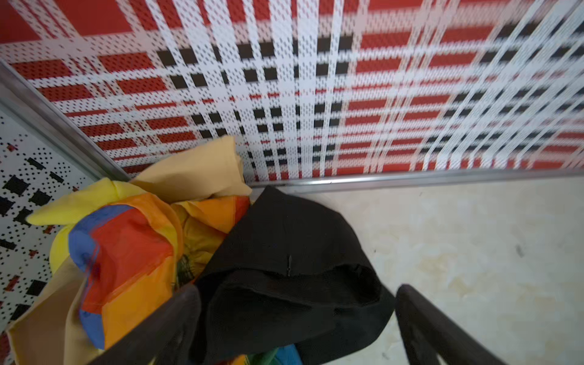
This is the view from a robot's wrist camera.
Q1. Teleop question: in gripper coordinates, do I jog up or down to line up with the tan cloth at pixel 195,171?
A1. Down

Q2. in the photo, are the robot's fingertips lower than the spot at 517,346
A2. No

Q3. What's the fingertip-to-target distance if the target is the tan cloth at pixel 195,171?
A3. About 26.2 cm

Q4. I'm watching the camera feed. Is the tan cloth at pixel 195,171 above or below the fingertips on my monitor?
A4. Above

